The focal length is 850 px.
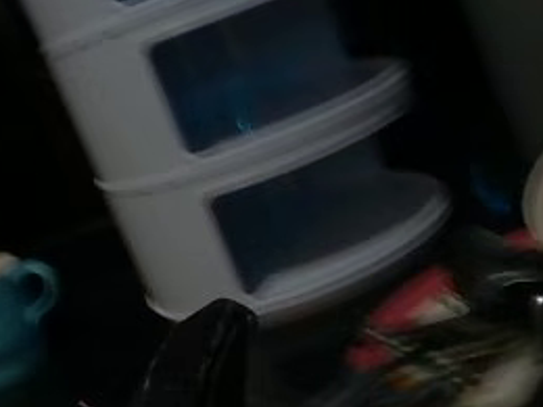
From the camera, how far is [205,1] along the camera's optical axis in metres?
0.505

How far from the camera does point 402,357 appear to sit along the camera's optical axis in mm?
382

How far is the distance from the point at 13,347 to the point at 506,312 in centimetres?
39.4

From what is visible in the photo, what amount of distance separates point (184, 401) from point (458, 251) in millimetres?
403

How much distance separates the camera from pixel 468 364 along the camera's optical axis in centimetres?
35.3

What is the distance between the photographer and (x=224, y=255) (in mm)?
545

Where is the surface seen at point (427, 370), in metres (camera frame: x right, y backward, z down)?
(0.068, -0.366, 0.073)

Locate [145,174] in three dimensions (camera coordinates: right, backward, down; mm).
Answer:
(-80, -547, -19)

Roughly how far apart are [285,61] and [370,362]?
0.357 m

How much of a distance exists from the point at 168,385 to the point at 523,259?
357 millimetres

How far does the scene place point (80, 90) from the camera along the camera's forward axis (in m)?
0.550

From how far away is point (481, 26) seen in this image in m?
0.625

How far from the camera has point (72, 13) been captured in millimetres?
525

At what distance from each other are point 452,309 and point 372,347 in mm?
57

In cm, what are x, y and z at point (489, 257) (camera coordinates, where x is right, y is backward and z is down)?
(11.4, -43.7, 2.8)

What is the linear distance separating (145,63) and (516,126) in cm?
30.2

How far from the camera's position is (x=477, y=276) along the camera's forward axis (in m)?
0.425

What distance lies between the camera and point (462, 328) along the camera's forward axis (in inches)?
14.78
